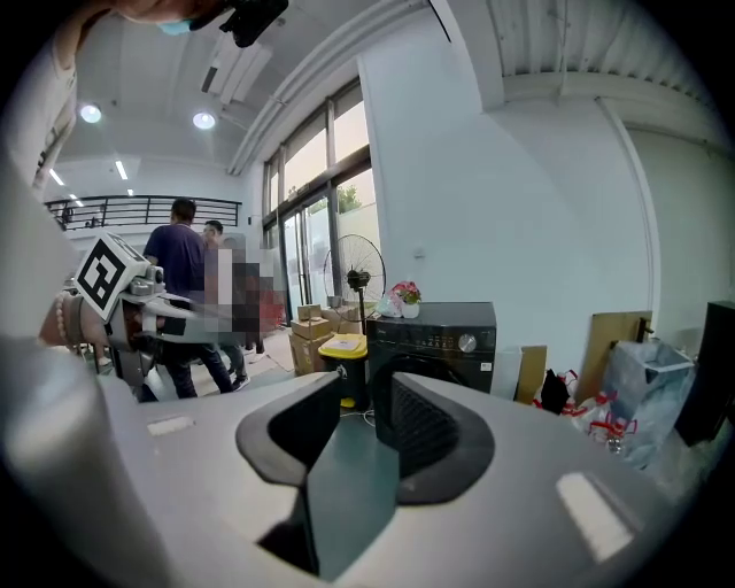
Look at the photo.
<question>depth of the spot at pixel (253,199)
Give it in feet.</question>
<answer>approximately 10.9 feet</answer>
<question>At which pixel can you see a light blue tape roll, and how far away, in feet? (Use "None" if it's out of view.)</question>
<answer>None</answer>
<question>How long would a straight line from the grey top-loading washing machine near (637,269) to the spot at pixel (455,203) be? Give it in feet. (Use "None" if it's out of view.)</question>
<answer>None</answer>
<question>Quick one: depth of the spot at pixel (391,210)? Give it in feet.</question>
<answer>approximately 4.8 feet</answer>
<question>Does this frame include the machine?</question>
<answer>yep</answer>
